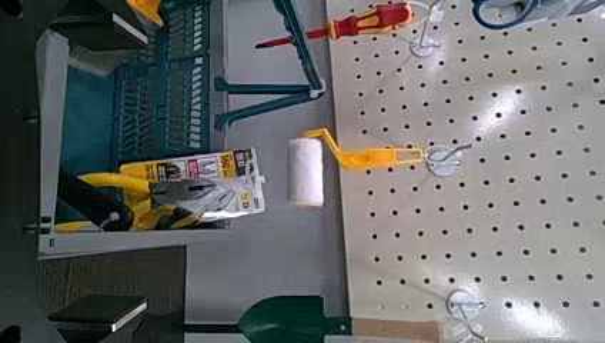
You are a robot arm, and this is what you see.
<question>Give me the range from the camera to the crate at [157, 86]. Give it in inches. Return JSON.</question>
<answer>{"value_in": 14.5}</answer>
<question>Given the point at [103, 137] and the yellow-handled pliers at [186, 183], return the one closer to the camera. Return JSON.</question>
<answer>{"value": "yellow-handled pliers at [186, 183]"}</answer>
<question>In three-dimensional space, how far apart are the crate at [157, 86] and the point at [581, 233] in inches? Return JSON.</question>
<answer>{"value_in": 20.8}</answer>
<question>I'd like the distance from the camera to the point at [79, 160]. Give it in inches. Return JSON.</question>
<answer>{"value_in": 12.9}</answer>
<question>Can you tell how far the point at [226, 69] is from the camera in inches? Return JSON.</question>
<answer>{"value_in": 13.9}</answer>
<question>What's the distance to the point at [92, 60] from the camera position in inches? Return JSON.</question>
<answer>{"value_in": 13.1}</answer>
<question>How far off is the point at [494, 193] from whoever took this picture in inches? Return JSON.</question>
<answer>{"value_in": 15.1}</answer>
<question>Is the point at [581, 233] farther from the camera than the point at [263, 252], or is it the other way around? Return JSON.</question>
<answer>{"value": "point at [263, 252]"}</answer>
